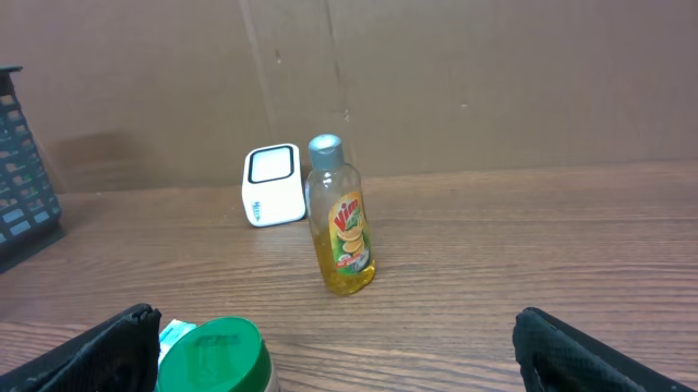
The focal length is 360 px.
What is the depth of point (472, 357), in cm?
28.2
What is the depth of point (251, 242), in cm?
50.2
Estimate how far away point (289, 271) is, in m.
0.426
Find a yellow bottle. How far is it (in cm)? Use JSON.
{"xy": [333, 185], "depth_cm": 33.0}
